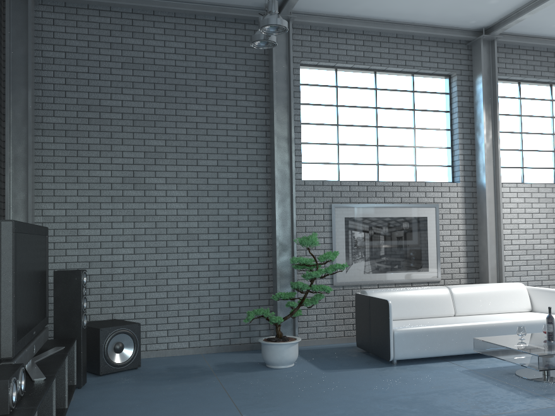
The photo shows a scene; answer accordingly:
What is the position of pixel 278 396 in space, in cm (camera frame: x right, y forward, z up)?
(1, 456, -154)

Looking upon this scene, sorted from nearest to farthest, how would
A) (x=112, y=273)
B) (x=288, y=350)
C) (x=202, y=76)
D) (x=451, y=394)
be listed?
(x=451, y=394) < (x=288, y=350) < (x=112, y=273) < (x=202, y=76)

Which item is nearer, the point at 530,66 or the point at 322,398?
the point at 322,398

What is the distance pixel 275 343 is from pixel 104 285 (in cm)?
206

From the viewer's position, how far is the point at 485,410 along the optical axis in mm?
4025

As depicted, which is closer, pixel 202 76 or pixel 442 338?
pixel 442 338

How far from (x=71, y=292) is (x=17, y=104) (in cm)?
219

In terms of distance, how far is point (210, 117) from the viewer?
260 inches

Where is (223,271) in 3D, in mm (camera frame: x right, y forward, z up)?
(-623, 6518, -746)

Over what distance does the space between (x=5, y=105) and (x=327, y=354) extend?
4.26 meters

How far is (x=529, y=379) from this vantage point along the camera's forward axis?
4.85 metres

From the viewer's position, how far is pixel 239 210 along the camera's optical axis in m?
6.61

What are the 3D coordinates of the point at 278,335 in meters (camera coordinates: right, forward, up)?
(0.01, 5.68, -1.30)

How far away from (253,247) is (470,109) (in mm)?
3505

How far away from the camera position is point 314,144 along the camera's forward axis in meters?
7.09

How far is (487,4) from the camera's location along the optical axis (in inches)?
257

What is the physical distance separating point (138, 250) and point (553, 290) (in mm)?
4726

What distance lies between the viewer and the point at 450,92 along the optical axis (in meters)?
7.61

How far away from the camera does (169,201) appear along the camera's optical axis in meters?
6.41

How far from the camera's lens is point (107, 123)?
20.7 ft

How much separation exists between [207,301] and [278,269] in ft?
2.95

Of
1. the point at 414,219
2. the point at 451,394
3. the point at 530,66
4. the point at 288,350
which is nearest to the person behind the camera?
the point at 451,394
